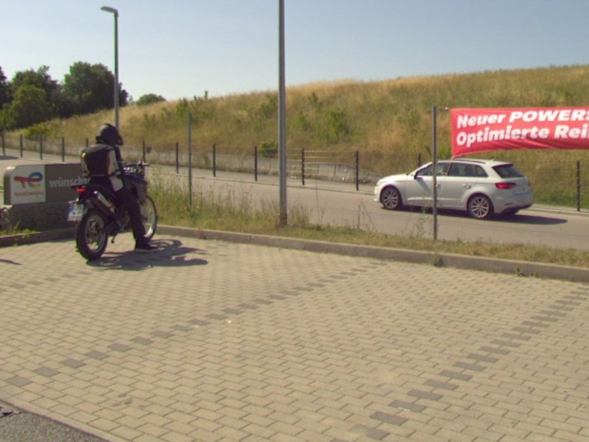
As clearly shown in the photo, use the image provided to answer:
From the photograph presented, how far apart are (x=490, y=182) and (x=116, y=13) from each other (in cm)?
1038

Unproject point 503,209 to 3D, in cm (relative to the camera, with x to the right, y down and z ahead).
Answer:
(497, -27, 1621)

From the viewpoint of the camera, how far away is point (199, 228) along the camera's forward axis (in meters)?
10.8

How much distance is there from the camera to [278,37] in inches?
407

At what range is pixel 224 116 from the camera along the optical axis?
48357 millimetres

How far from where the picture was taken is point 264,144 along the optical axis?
40.3 meters

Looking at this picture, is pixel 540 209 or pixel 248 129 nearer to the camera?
pixel 540 209

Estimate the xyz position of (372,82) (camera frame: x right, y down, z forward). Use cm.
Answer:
(574, -988, 4981)

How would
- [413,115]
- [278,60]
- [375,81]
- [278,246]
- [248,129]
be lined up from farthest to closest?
[375,81]
[248,129]
[413,115]
[278,60]
[278,246]

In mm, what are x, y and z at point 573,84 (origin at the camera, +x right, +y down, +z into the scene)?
(16423, -7771, 39341)

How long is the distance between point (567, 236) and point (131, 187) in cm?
907

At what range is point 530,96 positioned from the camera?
125ft

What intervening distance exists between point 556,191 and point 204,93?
1680 inches

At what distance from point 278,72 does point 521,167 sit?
26.6 feet

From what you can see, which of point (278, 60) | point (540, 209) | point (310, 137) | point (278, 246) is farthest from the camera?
point (310, 137)

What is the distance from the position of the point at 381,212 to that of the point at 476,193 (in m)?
2.74

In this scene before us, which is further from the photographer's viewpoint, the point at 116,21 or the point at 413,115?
the point at 413,115

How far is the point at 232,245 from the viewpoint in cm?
967

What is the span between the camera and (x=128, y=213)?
928 centimetres

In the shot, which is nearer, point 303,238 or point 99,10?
point 303,238

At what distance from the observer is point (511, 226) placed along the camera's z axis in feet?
51.3

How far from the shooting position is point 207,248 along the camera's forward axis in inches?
371

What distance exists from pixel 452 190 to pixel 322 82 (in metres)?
37.3
